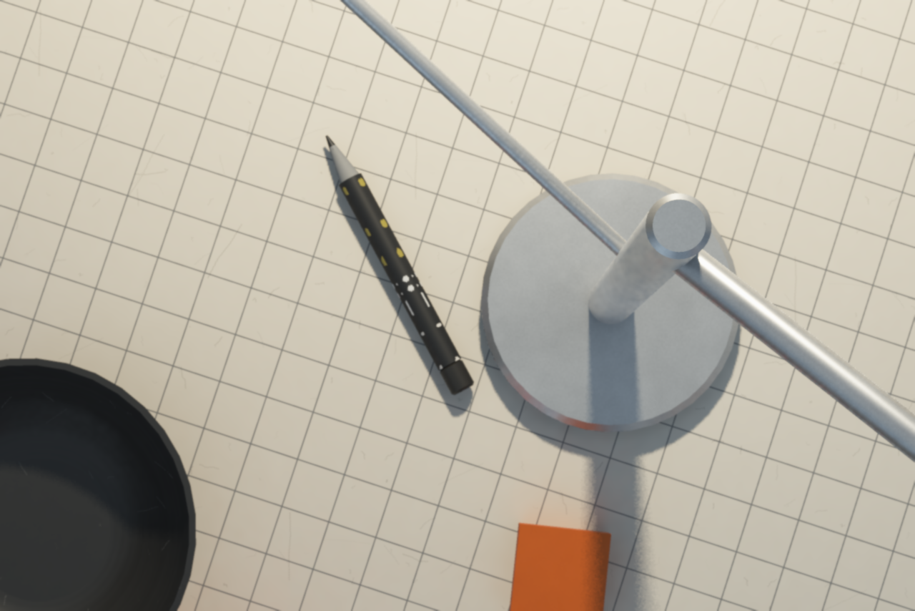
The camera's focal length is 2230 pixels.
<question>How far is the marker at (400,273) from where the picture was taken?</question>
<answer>That's 0.990 meters.</answer>
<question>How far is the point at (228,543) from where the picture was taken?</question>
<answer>Approximately 0.993 meters.</answer>
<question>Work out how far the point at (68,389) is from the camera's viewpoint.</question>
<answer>The point at (68,389) sits about 0.970 meters away.</answer>
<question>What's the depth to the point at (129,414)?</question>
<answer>The camera is 0.964 meters from the point at (129,414).</answer>
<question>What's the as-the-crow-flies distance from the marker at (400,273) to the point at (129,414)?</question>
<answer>Straight line: 0.134 meters.</answer>
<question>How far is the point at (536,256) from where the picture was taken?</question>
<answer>Estimated at 0.987 meters.</answer>
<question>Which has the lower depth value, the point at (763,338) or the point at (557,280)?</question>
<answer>Going with the point at (763,338).</answer>
